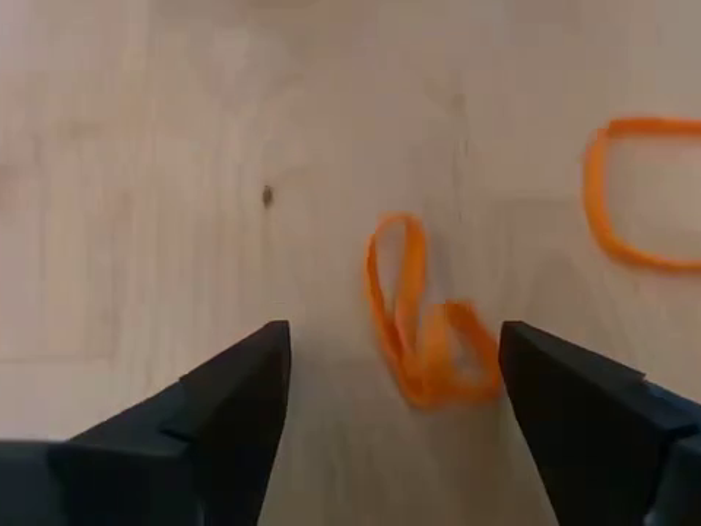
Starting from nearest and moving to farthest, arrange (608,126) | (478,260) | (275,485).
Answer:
1. (275,485)
2. (478,260)
3. (608,126)

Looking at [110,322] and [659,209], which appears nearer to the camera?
[110,322]

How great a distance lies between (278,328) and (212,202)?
47 mm

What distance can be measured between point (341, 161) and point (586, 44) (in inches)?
3.94

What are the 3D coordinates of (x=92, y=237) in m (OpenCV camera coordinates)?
(-0.067, -0.007, 0.123)

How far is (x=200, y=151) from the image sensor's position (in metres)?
0.135

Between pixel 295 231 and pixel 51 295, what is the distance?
62 mm

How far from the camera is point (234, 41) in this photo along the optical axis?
152mm

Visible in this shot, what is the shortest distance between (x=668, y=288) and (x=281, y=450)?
0.112m

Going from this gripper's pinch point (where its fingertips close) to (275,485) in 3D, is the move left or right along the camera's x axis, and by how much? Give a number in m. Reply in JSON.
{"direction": "left", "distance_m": 0.028}

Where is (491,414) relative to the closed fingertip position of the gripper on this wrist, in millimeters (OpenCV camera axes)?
(22, 16, 3)

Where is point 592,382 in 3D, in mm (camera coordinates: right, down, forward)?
(38, 19, 74)

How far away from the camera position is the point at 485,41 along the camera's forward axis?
16.0cm

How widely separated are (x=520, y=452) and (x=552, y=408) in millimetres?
30

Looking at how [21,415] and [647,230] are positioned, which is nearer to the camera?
[21,415]

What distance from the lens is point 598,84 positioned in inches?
6.16

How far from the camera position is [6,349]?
11.1 cm

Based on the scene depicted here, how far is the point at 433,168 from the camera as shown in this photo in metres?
0.139

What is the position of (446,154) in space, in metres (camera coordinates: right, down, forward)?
(0.028, -0.032, 0.141)

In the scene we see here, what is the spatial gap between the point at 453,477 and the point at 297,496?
1.40 inches

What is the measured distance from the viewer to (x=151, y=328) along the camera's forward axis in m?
0.115

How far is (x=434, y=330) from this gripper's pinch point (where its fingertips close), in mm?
14

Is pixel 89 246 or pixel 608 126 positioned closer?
pixel 89 246

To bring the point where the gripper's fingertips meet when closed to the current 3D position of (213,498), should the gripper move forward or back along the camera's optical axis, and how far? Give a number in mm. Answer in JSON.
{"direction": "back", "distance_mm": 45}

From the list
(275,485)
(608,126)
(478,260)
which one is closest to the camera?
(275,485)

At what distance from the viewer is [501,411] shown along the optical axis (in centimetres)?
11.3

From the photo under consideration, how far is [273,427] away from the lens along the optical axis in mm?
91
